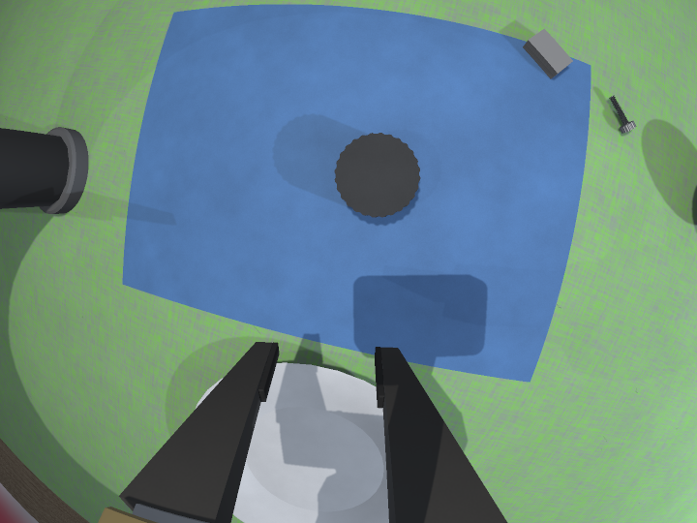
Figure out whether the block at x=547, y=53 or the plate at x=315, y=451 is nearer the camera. block
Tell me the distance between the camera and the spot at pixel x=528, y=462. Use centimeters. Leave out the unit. 24.8
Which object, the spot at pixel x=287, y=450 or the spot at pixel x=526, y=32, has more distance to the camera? spot at pixel x=287, y=450
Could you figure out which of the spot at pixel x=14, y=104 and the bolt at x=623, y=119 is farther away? spot at pixel x=14, y=104
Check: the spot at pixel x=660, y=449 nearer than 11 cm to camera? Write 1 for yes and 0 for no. 0
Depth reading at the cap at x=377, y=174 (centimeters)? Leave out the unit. 20.4
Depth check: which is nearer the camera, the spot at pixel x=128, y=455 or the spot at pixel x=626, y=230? spot at pixel x=626, y=230
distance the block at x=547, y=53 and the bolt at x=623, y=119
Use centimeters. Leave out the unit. 7.9
